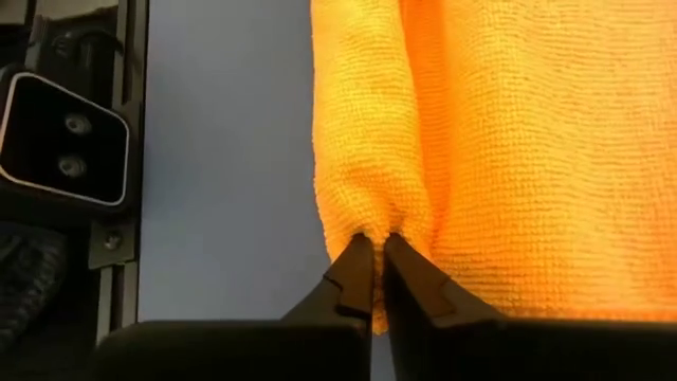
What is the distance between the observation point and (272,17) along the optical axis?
155 mm

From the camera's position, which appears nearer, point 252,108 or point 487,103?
point 487,103

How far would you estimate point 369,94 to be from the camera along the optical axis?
111mm

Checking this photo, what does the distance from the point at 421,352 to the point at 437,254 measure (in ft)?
0.155

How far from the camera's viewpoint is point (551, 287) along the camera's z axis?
0.090 m

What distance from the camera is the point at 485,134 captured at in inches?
4.04

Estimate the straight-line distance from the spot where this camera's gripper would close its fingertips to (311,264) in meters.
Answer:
0.030

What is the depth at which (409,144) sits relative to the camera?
0.351 ft

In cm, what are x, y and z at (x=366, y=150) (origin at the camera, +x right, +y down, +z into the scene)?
(0.8, -1.3, 10.4)

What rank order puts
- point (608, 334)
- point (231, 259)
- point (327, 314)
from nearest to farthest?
point (608, 334) → point (327, 314) → point (231, 259)

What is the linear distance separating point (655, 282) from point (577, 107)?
55 mm

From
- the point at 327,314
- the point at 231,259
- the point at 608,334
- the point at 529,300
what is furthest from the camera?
the point at 231,259

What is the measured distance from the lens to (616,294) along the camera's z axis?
3.62 inches

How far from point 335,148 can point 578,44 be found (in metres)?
0.087

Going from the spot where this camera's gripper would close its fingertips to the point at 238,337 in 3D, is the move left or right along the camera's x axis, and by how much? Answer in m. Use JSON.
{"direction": "left", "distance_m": 0.021}

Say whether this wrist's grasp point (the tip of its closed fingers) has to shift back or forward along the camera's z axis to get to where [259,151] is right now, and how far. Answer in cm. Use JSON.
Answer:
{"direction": "forward", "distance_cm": 3.2}

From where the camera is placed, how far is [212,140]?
14.9cm

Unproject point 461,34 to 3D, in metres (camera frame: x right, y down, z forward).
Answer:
(0.041, -0.053, 0.114)

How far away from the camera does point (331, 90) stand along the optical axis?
0.374 ft

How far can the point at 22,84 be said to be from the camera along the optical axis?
128 millimetres

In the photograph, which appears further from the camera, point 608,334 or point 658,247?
point 658,247

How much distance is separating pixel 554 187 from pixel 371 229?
0.052m

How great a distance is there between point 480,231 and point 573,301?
0.029 metres

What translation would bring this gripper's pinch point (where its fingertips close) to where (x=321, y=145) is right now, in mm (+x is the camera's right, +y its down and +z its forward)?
(-17, -34, 2)

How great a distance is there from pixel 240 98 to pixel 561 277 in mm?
134

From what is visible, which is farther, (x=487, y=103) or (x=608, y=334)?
(x=487, y=103)

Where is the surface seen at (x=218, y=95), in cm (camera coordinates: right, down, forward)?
(-5.4, -4.3, 15.4)
